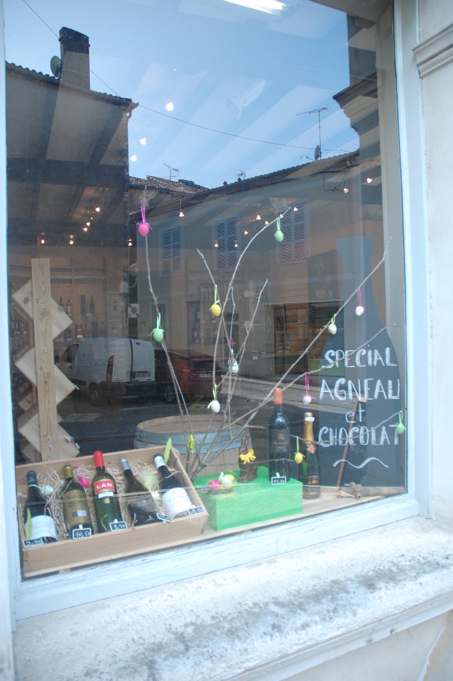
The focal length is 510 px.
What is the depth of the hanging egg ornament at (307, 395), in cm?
194.0
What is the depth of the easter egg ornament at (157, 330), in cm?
165.0
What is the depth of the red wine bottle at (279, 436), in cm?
180.1
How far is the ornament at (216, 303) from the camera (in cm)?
174.0
